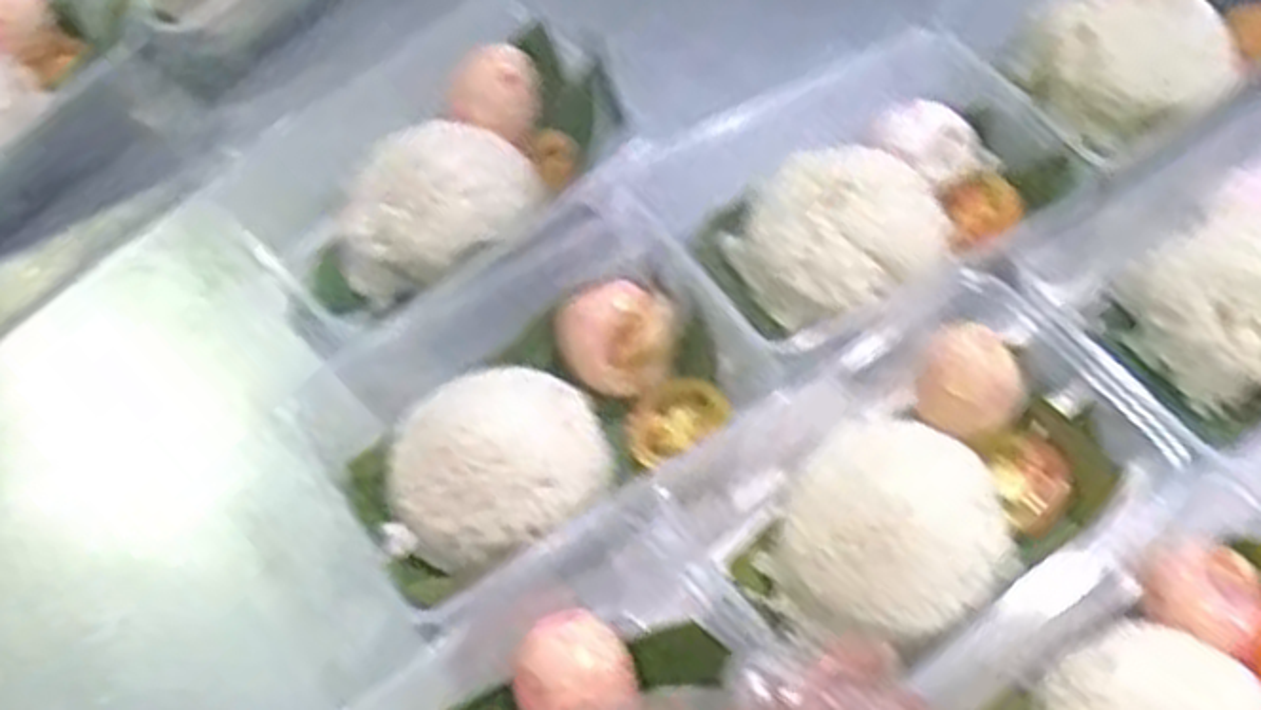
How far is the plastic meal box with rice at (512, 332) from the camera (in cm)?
52.9
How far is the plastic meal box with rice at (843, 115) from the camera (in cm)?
57.6
